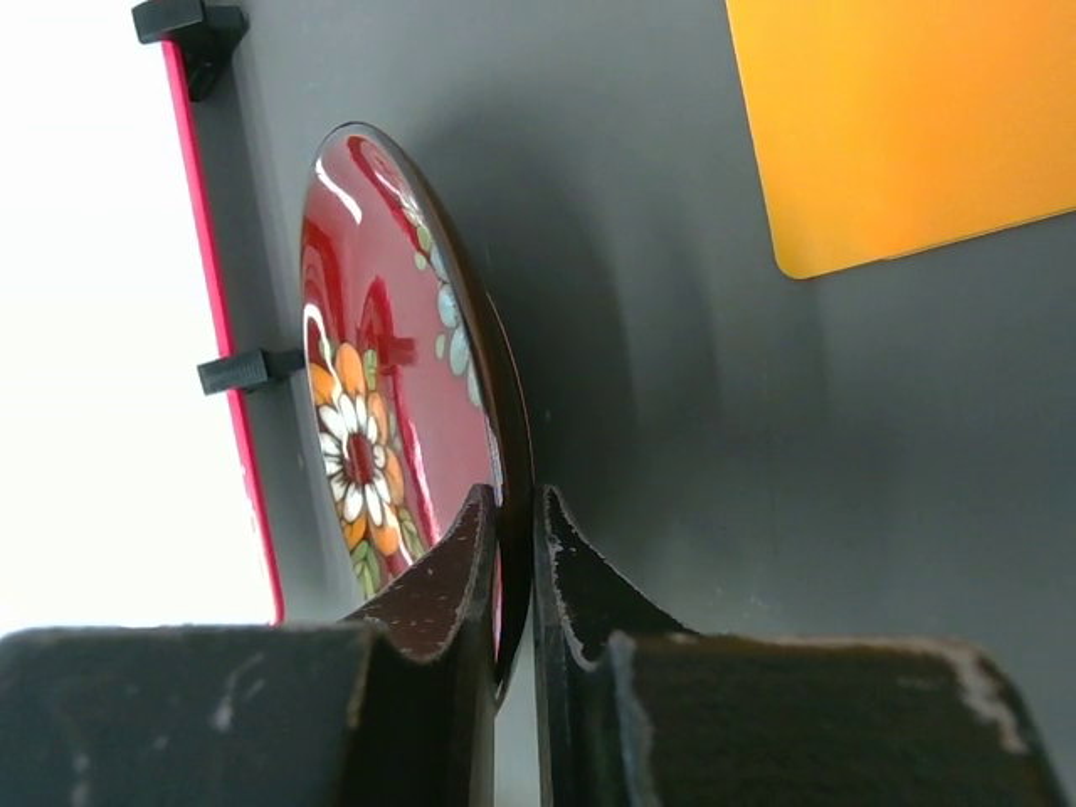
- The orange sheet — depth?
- 10.5 centimetres
